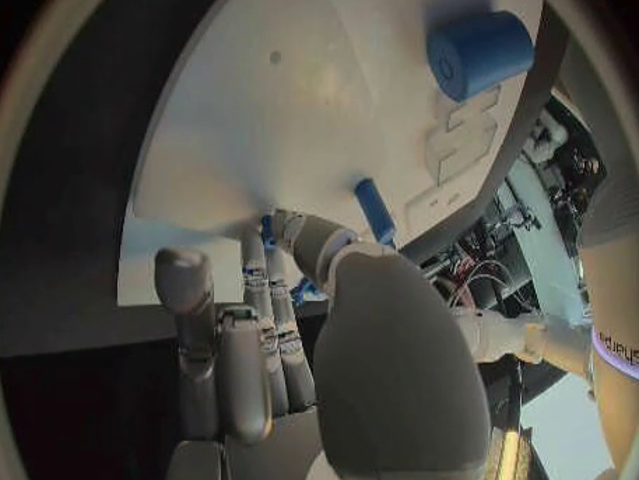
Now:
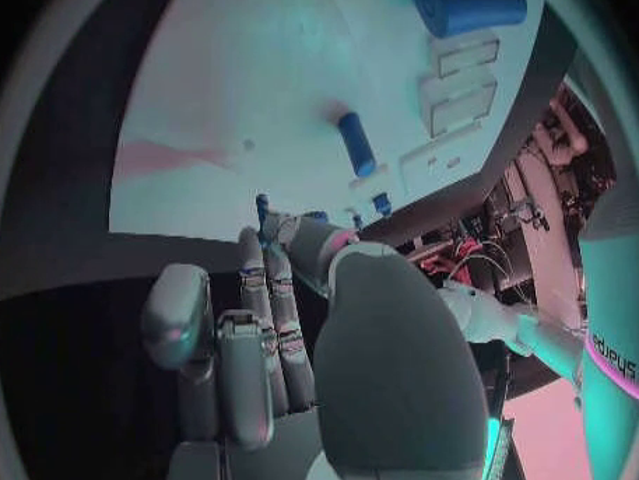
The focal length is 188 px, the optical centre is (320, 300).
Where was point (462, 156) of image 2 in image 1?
[460, 191]
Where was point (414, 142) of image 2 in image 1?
[419, 188]
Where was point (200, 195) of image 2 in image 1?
[214, 264]
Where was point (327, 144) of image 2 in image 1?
[341, 206]
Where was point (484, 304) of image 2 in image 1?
[491, 322]
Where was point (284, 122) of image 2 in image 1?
[303, 192]
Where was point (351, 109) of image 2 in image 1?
[367, 174]
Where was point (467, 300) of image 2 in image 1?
[474, 322]
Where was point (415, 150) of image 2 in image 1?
[420, 196]
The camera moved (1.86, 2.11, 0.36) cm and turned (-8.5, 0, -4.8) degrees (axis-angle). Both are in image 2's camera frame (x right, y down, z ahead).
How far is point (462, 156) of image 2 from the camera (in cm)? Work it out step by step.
In image 1: (460, 191)
Lens distortion: too large to triangulate
Depth ≈ 19.1 cm
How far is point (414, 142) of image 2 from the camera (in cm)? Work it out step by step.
In image 1: (419, 188)
Lens distortion: too large to triangulate
Depth ≈ 16.1 cm
